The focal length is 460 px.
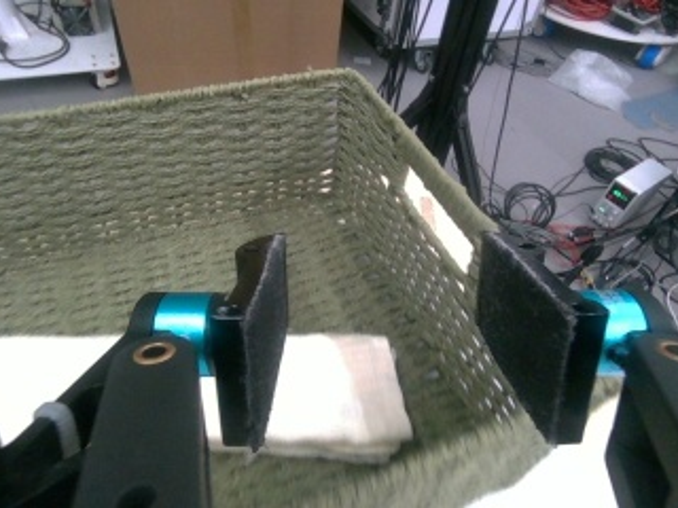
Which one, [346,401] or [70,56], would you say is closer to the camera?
[346,401]

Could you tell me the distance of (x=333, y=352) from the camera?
283 mm

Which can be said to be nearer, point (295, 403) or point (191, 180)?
point (295, 403)

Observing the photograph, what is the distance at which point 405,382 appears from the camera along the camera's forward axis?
0.296m

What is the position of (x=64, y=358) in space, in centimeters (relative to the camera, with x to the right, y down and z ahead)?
(-16.2, 6.2, 26.9)

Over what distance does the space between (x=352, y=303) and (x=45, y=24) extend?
76.51 inches

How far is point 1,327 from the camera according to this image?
0.297 metres

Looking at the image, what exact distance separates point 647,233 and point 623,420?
1.517 meters

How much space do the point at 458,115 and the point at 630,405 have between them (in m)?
1.268

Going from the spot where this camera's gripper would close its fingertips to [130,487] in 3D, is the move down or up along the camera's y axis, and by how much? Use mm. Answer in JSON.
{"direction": "down", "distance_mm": 17}

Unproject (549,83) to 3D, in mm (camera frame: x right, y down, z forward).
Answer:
(921, -745, 2006)

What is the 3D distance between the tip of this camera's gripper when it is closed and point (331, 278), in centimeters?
23.5

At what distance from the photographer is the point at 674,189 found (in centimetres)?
132.7

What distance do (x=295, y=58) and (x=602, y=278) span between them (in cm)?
123.0

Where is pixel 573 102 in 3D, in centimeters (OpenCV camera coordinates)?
(98.1, -63.5, 192.5)

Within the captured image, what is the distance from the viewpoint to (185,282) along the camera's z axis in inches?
13.10

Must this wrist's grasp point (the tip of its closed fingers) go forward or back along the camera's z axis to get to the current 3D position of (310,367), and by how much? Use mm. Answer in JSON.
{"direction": "forward", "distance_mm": 166}

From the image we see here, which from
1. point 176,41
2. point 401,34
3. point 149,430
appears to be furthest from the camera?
point 176,41

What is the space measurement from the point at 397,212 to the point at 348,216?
0.075 metres

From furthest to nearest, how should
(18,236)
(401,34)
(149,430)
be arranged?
(401,34) > (18,236) > (149,430)

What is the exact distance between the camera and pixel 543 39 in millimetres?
2272

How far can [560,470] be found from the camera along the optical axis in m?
0.275

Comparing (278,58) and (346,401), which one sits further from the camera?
(278,58)

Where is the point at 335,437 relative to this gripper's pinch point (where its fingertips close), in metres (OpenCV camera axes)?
(-0.010, 0.095, 0.141)

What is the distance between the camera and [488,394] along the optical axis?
26.4 cm

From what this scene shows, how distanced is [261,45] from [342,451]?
1.579 m

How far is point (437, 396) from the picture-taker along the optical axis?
29.1cm
